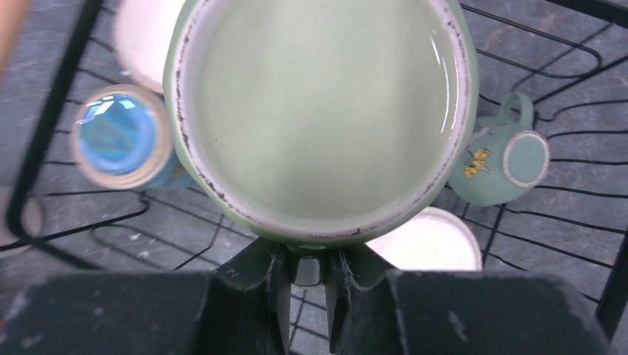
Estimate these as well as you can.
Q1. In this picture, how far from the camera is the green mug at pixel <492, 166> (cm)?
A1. 28.6 cm.

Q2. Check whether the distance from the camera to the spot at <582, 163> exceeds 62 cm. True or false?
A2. False.

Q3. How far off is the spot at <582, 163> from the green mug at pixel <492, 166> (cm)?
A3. 16.5 cm.

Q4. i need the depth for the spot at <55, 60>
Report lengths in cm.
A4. 40.0 cm.

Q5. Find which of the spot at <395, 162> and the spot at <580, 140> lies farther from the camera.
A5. The spot at <580, 140>.

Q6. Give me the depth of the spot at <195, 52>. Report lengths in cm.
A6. 7.3 cm.

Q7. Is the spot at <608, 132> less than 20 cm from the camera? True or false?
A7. False.

